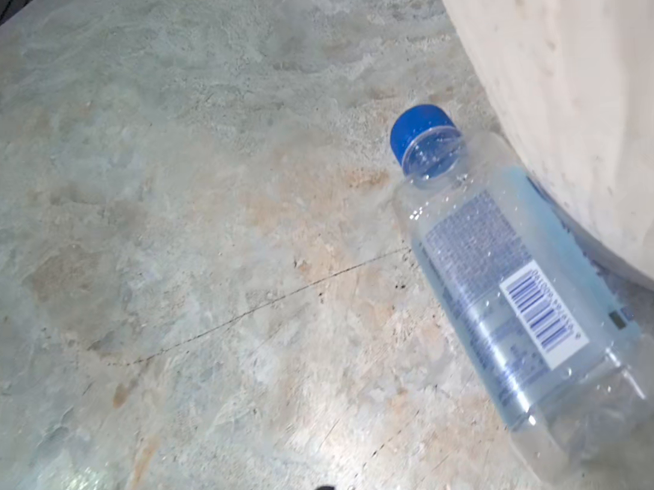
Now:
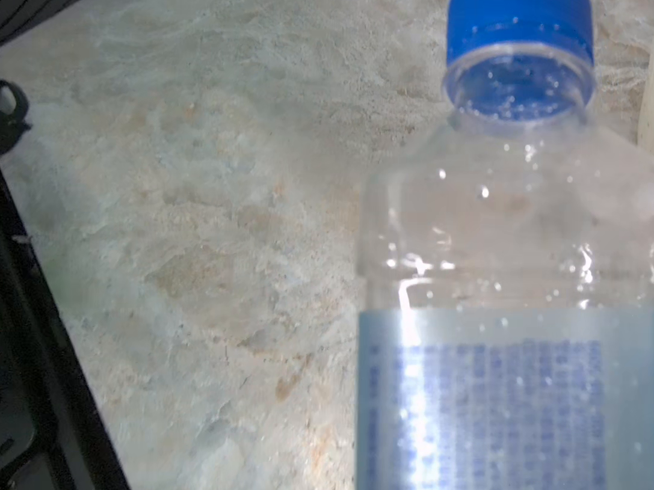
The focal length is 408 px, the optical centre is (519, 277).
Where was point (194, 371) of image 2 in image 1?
[47, 377]
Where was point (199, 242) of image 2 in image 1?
[73, 242]
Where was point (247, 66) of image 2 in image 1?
[141, 57]
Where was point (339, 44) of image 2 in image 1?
[226, 23]
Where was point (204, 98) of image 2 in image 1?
[100, 95]
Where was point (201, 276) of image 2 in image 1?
[69, 277]
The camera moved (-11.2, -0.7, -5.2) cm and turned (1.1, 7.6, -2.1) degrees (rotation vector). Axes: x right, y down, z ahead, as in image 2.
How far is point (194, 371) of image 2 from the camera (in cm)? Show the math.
Same point in image 1: (47, 377)
Lens distortion: small
Without the rotation = (47, 377) rotated by (-1.1, -7.6, 2.1) degrees = (-111, 384)
Disparity in x = -111 − 194 = -305 px
Pixels from centre = -111 − 519 = -630 px
Depth = (focal length × move right − pixels from centre × move ahead) / disparity = (408 × (-11.2) − (-630) × (-5.2)) / (-305) = (-4569.6 − 3276) / (-305) = -7845.6 / (-305) = 25.7 cm
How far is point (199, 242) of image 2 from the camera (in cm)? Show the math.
Same point in image 1: (73, 242)
Lens distortion: small
Without the rotation = (73, 242) rotated by (-1.1, -7.6, 2.1) degrees = (-64, 224)
Disparity in x = -64 − 199 = -263 px
Pixels from centre = -64 − 519 = -583 px
Depth = (focal length × move right − pixels from centre × move ahead) / disparity = (408 × (-11.2) − (-583) × (-5.2)) / (-263) = (-4569.6 − 3031.6) / (-263) = -7601.2 / (-263) = 28.9 cm
